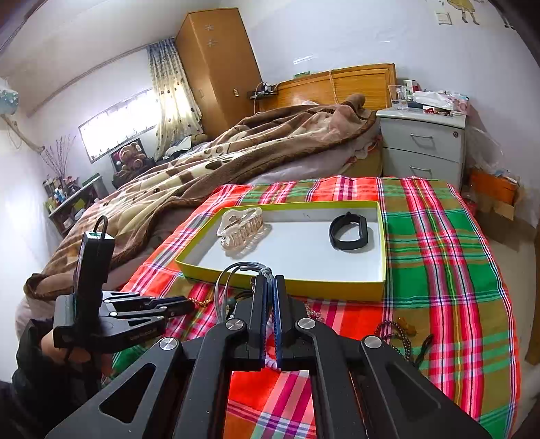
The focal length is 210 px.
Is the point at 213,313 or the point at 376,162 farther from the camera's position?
the point at 376,162

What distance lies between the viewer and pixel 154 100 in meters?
2.072

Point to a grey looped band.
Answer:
(231, 273)

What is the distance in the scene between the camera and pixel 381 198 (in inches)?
13.24

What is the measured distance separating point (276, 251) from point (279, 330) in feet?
0.737

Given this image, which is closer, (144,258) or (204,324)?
(204,324)

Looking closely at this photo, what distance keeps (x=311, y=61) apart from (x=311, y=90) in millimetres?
292

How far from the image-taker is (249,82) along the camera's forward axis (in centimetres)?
187.2

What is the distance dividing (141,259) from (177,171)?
2.290ft

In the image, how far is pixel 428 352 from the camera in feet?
0.402

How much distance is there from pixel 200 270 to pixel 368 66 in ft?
4.594

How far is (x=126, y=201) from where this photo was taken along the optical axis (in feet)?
3.425

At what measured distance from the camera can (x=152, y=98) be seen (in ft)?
6.724

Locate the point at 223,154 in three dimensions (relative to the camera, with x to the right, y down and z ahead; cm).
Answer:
(-25.1, -35.6, 110.8)

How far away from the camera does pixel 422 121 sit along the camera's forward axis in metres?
0.601

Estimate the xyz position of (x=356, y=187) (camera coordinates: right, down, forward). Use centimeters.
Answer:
(16.6, -6.2, 38.0)

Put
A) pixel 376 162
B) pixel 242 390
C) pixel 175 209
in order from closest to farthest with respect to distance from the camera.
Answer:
pixel 242 390 → pixel 175 209 → pixel 376 162

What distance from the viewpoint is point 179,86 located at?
2.084m
